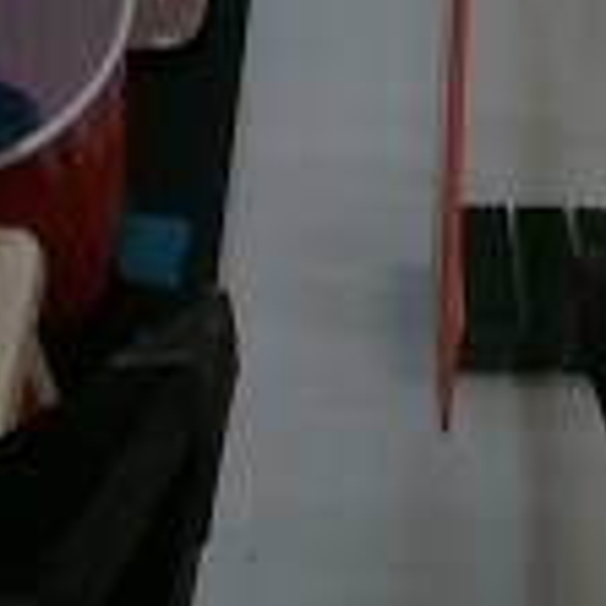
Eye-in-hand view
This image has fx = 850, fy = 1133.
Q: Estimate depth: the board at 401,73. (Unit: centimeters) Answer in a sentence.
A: The camera sees the board at 401,73 at a depth of 40.7 centimeters.
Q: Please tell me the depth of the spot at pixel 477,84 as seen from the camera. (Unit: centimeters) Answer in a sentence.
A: Seen from the camera, the spot at pixel 477,84 lies at a depth of 40.8 centimeters.
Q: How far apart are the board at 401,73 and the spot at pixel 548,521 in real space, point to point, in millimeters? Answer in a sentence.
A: Measured point to point, the board at 401,73 and the spot at pixel 548,521 are 175 millimeters apart.
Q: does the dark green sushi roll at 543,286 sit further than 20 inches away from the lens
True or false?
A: False.
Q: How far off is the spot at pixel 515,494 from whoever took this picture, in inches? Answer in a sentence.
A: Relative to the camera, the spot at pixel 515,494 sits at a depth of 13.0 inches.
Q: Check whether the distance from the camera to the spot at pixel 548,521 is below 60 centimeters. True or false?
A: True.
